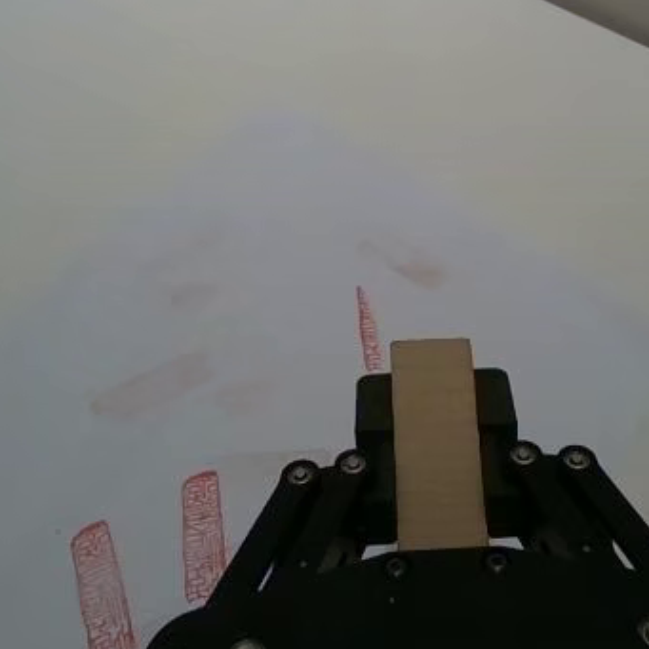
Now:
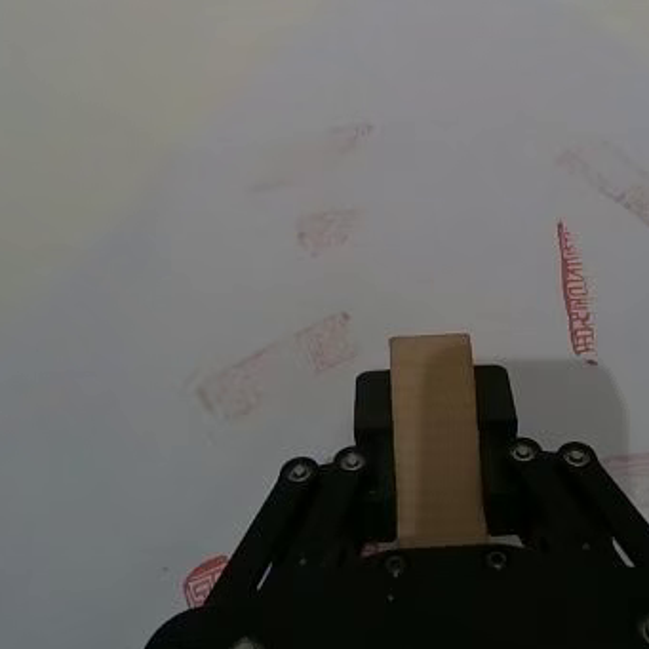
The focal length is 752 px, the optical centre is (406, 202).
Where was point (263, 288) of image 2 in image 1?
[150, 335]
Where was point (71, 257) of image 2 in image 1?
[9, 319]
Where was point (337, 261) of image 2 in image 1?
[204, 316]
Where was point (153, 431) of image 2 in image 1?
[61, 435]
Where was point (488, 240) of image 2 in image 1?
[309, 299]
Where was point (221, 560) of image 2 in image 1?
[107, 524]
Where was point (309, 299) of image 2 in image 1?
[182, 341]
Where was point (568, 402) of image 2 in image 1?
hidden
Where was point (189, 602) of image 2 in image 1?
[80, 555]
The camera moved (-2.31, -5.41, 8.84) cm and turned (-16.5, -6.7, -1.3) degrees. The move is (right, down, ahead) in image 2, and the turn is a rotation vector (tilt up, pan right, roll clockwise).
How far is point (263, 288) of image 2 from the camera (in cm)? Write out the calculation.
In image 1: (150, 335)
Lens distortion: small
Without the rotation = (150, 335) rotated by (16.5, 6.7, 1.3) degrees = (246, 111)
Disparity in y = 111 - 288 = -177 px
Pixels from centre = 111 - 202 = -91 px
Depth = (focal length * move down - pixels from centre * move ahead) / disparity = (752 * (-5.41) - (-91) * 8.84) / (-177) = (-4068.32 - (-804.44)) / (-177) = -3263.88 / (-177) = 18.4 cm
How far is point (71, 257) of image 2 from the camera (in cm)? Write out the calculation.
In image 1: (9, 319)
Lens distortion: small
Without the rotation = (9, 319) rotated by (16.5, 6.7, 1.3) degrees = (116, 93)
Disparity in y = 93 - 257 = -164 px
Pixels from centre = 93 - 202 = -109 px
Depth = (focal length * move down - pixels from centre * move ahead) / disparity = (752 * (-5.41) - (-109) * 8.84) / (-164) = (-4068.32 - (-963.56)) / (-164) = -3104.76 / (-164) = 18.9 cm
